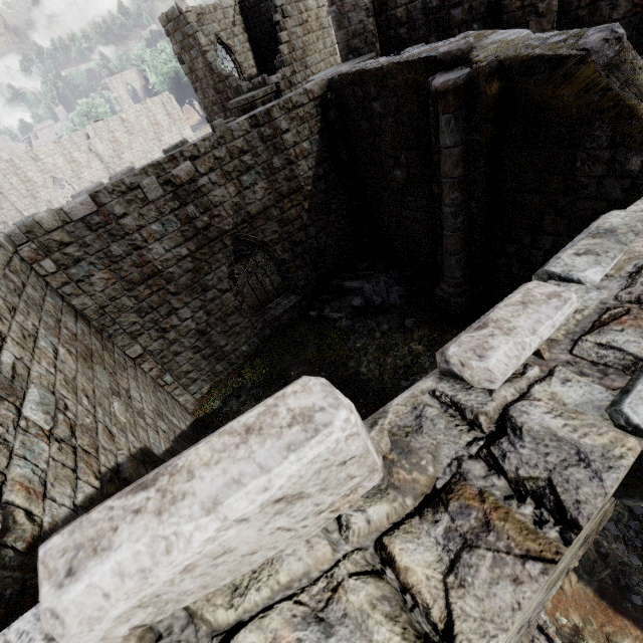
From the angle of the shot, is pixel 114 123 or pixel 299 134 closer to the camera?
pixel 299 134

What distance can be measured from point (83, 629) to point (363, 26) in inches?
564

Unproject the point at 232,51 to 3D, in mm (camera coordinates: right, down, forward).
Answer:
(-5315, -16126, 19219)

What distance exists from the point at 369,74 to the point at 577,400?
9.51 metres

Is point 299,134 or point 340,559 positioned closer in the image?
point 340,559

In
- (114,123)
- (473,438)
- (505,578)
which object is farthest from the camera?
(114,123)

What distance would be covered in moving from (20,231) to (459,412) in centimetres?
958

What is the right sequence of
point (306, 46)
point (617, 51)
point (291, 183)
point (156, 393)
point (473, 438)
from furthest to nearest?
point (306, 46), point (291, 183), point (156, 393), point (617, 51), point (473, 438)

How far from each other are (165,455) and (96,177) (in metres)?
42.7

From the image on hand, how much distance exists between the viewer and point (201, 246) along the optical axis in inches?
366

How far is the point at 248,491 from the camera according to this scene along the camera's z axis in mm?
756

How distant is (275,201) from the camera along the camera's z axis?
9977 mm

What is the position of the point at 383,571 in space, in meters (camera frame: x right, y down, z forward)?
(0.17, 0.69, 0.89)

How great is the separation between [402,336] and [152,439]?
7226mm

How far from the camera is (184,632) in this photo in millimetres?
752

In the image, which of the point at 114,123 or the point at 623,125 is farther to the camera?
the point at 114,123

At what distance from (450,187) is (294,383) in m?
7.91

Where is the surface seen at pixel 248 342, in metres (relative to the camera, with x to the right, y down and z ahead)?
(-2.65, 0.75, 11.68)

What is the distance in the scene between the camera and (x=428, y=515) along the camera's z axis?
1006 millimetres

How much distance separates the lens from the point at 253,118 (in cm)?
868

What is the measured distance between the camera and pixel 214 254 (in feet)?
31.7

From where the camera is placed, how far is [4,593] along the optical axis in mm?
2273

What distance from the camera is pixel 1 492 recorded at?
2771 millimetres
